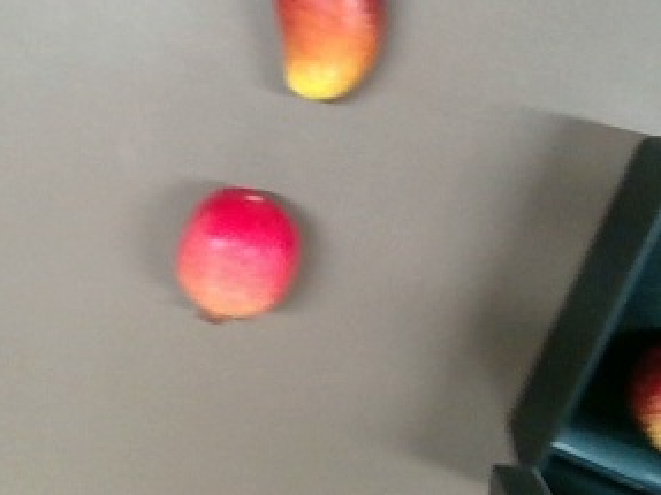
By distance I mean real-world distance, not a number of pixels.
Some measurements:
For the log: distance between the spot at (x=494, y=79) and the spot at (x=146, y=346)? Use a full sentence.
In the real scene, the spot at (x=494, y=79) and the spot at (x=146, y=346) are separated by 0.294 m, point to point.
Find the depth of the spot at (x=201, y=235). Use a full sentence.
Looking through the camera, the spot at (x=201, y=235) is about 0.534 m away.
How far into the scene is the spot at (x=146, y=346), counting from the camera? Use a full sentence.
The distance from the camera to the spot at (x=146, y=346) is 0.616 m.
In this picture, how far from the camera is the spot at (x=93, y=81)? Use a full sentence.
From where the picture was taken, the spot at (x=93, y=81) is about 0.576 m away.
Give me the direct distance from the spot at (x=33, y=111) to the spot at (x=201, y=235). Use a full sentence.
Going straight from the spot at (x=33, y=111) to the spot at (x=201, y=235) covers 0.154 m.
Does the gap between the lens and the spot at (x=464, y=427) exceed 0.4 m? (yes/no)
yes
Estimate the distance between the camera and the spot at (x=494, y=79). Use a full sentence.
The distance between the lens and the spot at (x=494, y=79) is 0.575 m.
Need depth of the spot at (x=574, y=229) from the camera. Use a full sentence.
The depth at the spot at (x=574, y=229) is 0.598 m.
